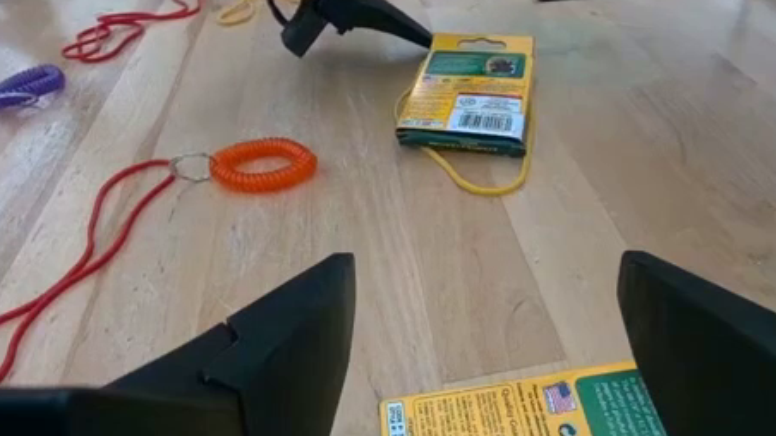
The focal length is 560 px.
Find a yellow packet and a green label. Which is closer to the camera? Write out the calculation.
Yellow packet: pixel (466, 110), depth ≈ 32.2 cm
Green label: pixel (460, 64), depth ≈ 36.6 cm
Compare the depths: 32.2 < 36.6
Answer: yellow packet
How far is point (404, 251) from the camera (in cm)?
25.8
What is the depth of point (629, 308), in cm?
10.3
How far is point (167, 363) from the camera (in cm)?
6.4
